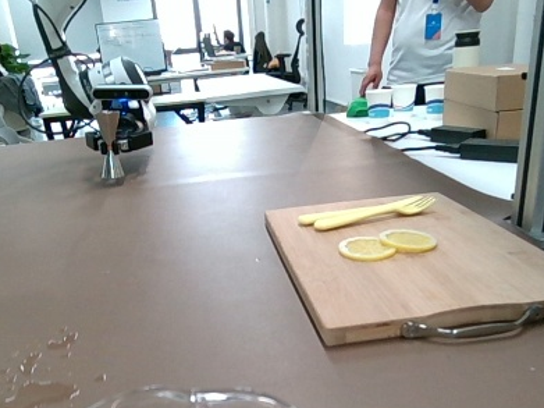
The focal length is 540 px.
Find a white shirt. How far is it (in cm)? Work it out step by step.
Location: (420, 59)
Endpoints: (395, 15), (473, 8)
Apparent span = sqrt((473 - 395)**2 + (15 - 8)**2) = 78 px
Actual span ~ 27.3 cm
Depth = focal length * actual span / apparent span = 540 * 27.3 / 78 = 189.0 cm
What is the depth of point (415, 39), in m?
1.974
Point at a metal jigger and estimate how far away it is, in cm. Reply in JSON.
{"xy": [109, 119], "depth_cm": 95.9}
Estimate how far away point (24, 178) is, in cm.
113.8
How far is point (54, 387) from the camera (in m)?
0.401
